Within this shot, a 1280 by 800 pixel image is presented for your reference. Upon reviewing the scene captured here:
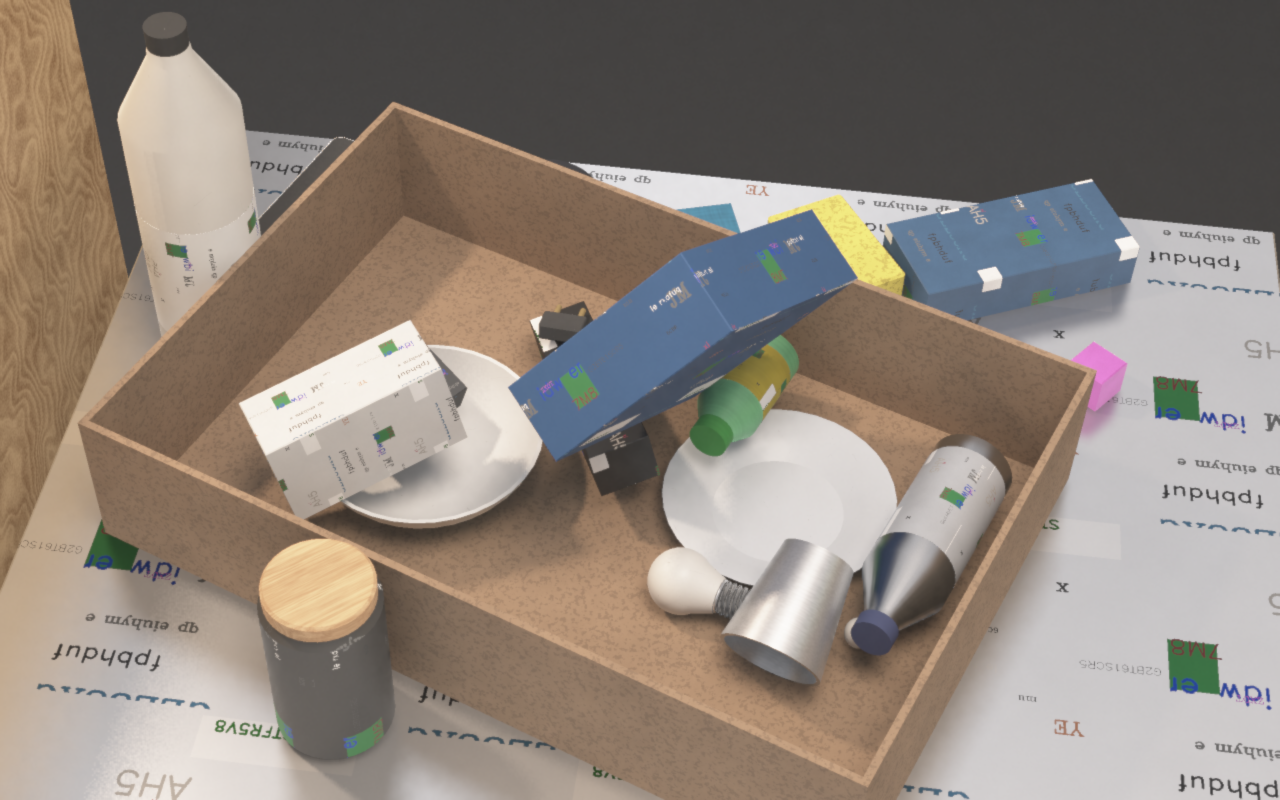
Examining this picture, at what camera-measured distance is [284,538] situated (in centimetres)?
144.4

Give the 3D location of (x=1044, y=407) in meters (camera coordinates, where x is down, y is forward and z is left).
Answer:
(0.006, 1.579, -0.299)

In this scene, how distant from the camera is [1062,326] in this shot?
68.31 inches

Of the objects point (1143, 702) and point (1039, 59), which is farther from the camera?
point (1039, 59)

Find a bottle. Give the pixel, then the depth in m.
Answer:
(186, 169), 1.514 m

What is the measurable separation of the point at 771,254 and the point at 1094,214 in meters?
0.44

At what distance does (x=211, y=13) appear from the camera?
3323 millimetres

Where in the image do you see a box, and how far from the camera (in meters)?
(681,331), 1.352 meters

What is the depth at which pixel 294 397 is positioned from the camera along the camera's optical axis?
1496 mm

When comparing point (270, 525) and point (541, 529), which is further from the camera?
point (541, 529)

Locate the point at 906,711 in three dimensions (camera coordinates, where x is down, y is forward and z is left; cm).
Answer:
(19.4, 133.3, -16.6)

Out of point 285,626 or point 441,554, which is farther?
point 441,554

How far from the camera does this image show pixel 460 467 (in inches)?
63.34

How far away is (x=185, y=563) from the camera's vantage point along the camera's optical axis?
1.54 m

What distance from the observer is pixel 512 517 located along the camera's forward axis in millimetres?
1582

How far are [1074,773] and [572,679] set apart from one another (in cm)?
35.1

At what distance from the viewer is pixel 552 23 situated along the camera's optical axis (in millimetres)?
3326

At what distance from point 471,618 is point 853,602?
0.984 ft

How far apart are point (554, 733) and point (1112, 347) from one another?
0.58 metres
